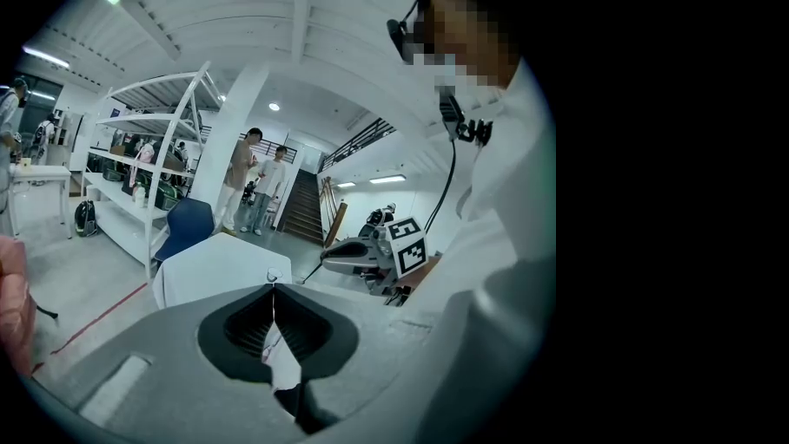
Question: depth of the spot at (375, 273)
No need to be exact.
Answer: The distance between the lens and the spot at (375, 273) is 0.2m.

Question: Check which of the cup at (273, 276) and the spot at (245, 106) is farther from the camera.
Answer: Given the cup at (273, 276) and the spot at (245, 106), the farther one from the lens is the spot at (245, 106).

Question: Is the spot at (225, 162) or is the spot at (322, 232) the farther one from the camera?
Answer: Seen from the camera, of the spot at (225, 162) and the spot at (322, 232) the further one is the spot at (322, 232).

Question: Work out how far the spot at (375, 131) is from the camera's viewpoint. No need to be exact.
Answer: Relative to the camera, the spot at (375, 131) sits at a depth of 2.6m.

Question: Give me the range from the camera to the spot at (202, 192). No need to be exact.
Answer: The range from the camera to the spot at (202, 192) is 1.2m.

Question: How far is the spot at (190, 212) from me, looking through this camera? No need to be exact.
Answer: By my estimate, the spot at (190, 212) is 1.1m from the camera.

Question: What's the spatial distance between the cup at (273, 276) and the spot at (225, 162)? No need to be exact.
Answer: The distance separating the cup at (273, 276) and the spot at (225, 162) is roughly 1.3m.

